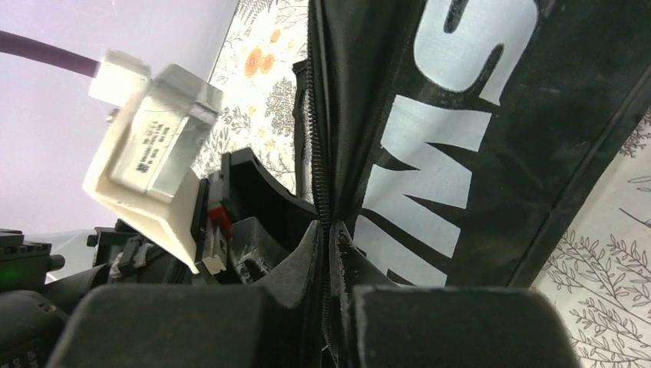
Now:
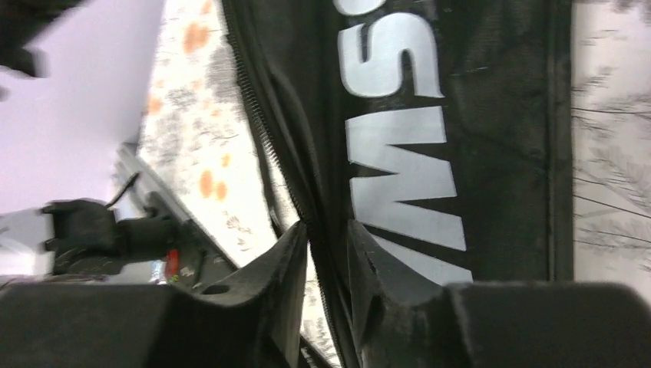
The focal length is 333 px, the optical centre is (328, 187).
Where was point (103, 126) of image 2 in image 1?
hidden
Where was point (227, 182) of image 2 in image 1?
hidden
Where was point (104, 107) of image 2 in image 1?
hidden
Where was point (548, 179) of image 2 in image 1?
moved
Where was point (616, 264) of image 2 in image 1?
out of view
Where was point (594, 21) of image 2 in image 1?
out of view
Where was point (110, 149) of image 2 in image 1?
hidden
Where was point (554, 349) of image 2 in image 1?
on the gripper
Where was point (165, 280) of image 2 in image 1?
hidden
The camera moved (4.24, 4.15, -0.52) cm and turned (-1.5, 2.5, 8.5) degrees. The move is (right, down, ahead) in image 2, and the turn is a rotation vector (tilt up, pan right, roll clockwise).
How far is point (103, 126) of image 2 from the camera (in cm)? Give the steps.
Match in image 1: hidden, so can't triangulate
Estimated depth ≈ 64.9 cm
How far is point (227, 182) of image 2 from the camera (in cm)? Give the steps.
Match in image 1: hidden, so can't triangulate
Estimated depth ≈ 40.1 cm
